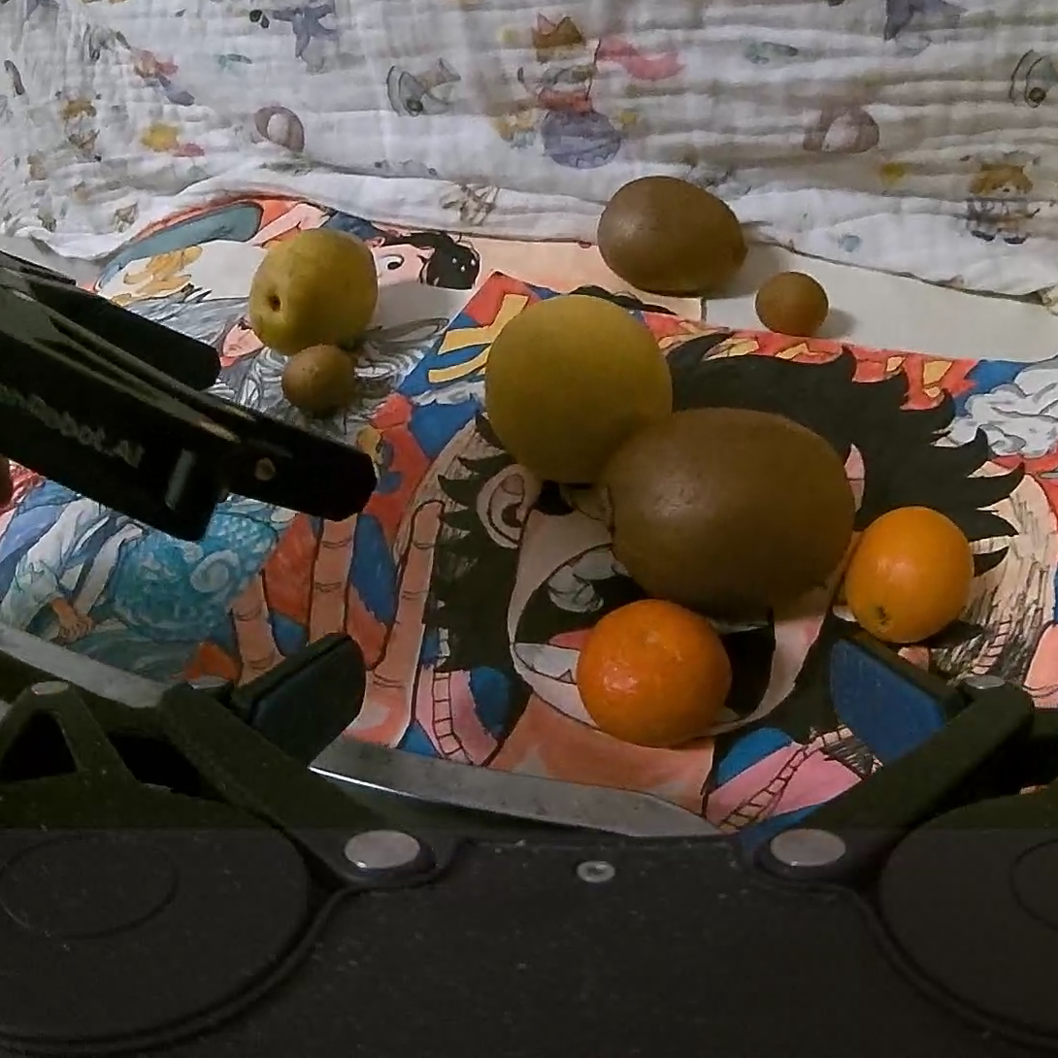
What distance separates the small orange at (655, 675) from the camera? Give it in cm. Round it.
15 cm

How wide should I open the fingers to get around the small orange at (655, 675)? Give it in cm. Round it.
3 cm

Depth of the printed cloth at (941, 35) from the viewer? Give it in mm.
256 mm

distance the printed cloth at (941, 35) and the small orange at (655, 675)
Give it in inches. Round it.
12 in

